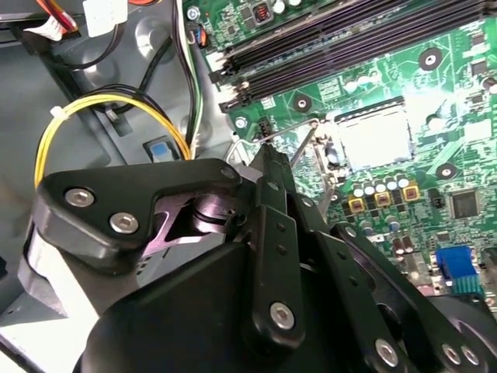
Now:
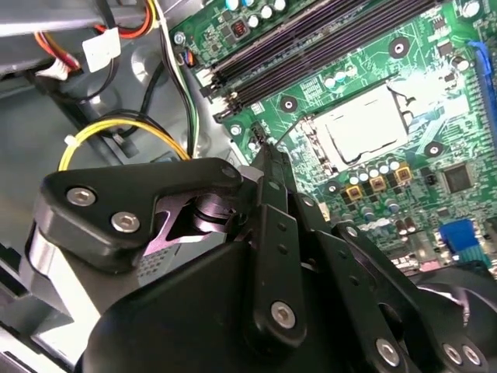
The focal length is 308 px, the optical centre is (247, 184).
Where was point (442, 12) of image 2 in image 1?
[484, 27]
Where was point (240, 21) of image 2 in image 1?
[264, 4]
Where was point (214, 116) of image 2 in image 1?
[220, 104]
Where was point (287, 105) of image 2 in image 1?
[300, 103]
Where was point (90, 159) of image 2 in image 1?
[78, 134]
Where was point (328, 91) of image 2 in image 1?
[346, 95]
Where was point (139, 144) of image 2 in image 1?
[134, 124]
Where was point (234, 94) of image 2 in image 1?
[246, 84]
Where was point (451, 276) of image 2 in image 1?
[447, 305]
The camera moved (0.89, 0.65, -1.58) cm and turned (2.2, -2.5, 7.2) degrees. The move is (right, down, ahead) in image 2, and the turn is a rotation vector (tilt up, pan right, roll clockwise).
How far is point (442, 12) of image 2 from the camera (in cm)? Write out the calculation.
Same point in image 1: (484, 27)
Lens distortion: small
With the camera's turn undone = (484, 27) rotated by (-2.2, 2.5, -7.2) degrees = (479, 7)
Parallax in x = 479 - 442 = 37 px
Pixels from centre = 479 - 247 = 232 px
Depth = (focal length × move right - pixels from centre × move ahead) / parallax = (308 × 0.89 - 232 × (-1.58)) / 37 = (274.12 - (-366.56)) / 37 = 640.68 / 37 = 17.3 cm
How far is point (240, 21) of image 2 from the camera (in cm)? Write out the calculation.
Same point in image 1: (264, 4)
Lens distortion: small
With the camera's turn undone = (264, 4) rotated by (-2.2, 2.5, -7.2) degrees = (255, 18)
Parallax in x = 255 - 240 = 15 px
Pixels from centre = 255 - 247 = 8 px
Depth = (focal length × move right - pixels from centre × move ahead) / parallax = (308 × 0.89 - 8 × (-1.58)) / 15 = (274.12 - (-12.64)) / 15 = 286.76 / 15 = 19.1 cm
